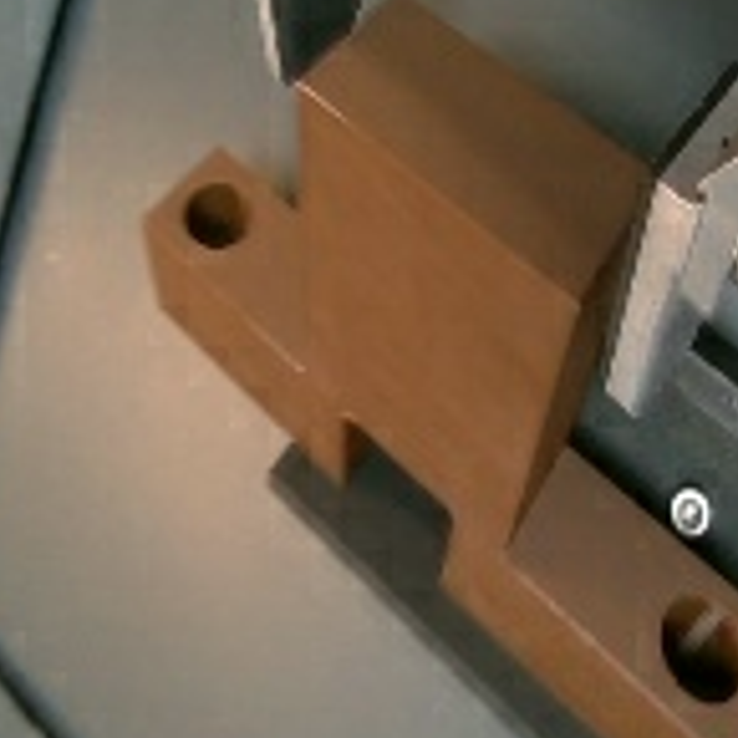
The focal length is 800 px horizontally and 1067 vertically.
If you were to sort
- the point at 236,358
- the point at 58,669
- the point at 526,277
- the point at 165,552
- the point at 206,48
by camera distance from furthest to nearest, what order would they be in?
the point at 58,669
the point at 165,552
the point at 206,48
the point at 236,358
the point at 526,277

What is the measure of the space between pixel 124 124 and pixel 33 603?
0.151m

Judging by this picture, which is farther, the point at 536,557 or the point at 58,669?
the point at 58,669

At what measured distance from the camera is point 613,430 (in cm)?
21.0

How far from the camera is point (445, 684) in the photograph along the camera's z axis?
248 millimetres

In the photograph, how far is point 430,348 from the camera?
16.0 cm

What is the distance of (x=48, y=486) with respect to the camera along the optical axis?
0.319 metres

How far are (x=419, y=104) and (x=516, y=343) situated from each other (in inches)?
1.46

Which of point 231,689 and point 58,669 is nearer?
point 231,689

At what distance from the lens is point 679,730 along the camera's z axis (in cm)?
16.9

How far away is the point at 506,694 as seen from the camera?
20.0 cm

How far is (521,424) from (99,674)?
8.91 inches

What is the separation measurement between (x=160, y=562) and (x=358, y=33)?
191 mm

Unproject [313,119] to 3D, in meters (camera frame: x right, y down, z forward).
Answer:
(-0.010, -0.035, 0.147)

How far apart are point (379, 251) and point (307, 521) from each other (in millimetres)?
87

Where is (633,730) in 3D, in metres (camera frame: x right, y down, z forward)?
(0.061, 0.063, 0.181)

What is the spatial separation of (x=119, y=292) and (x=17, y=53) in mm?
72

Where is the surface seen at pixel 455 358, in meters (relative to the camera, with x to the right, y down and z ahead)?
(0.017, -0.002, 0.155)

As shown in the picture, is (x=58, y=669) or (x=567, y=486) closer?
(x=567, y=486)

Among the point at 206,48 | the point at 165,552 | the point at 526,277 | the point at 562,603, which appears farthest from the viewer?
the point at 165,552

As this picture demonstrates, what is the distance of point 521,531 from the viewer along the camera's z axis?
0.186 metres

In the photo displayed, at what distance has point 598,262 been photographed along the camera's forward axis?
0.426 feet

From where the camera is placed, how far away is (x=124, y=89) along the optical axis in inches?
11.18
